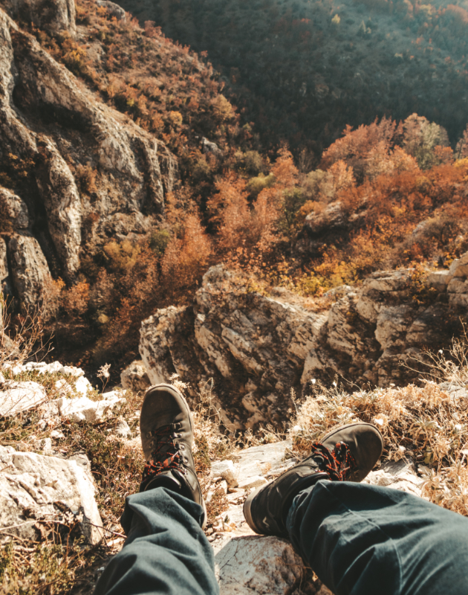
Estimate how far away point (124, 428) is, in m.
2.609
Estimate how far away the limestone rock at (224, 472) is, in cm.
260.5
